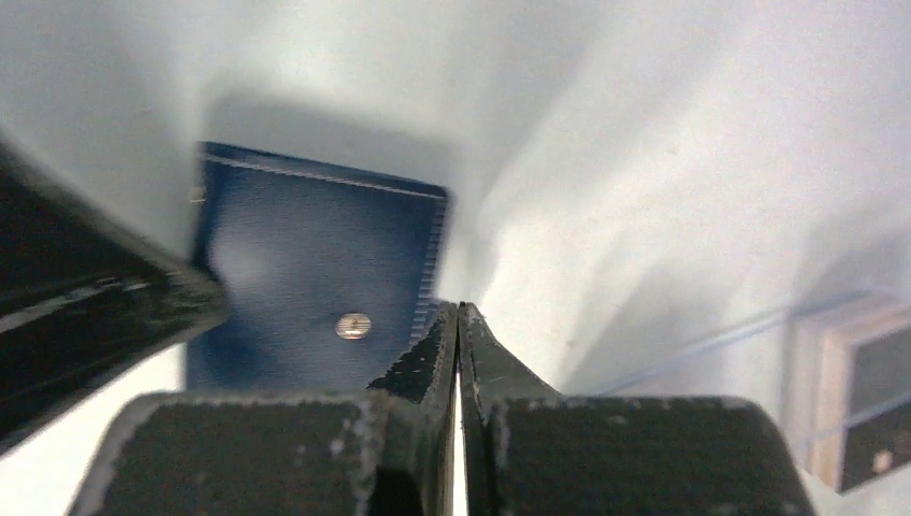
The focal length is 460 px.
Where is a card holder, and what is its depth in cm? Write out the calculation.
Position in the image: (320, 233)
Edge pixels: (194, 265), (432, 287)
Size in pixels = sqrt((432 - 194)**2 + (287 - 265)**2) = 239 px
True size ~ 7.5 cm
Distance = focal length * true size / size in pixels = 460 * 7.5 / 239 = 14.4 cm
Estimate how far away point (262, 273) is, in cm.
14.5
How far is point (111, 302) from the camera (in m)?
0.111
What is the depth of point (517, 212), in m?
0.176
